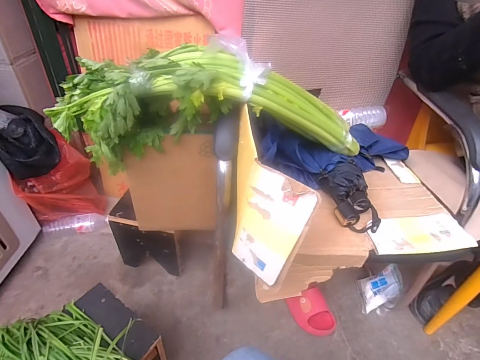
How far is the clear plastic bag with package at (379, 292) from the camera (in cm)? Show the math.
Endpoints: (359, 293), (402, 282)
Physical span ~ 14.3 cm
Apparent span = sqrt((402 - 359)**2 + (293 - 282)**2) = 44 px
Focal length ~ 290 px
Distance = focal length * physical span / apparent span = 290 * 14.3 / 44 = 94.2 cm
